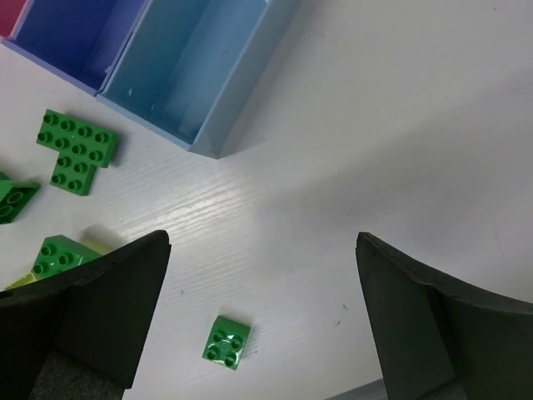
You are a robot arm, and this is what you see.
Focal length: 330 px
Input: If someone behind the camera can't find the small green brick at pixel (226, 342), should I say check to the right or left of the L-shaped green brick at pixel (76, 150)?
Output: Right
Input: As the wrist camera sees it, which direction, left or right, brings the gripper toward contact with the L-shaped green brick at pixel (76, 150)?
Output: Left
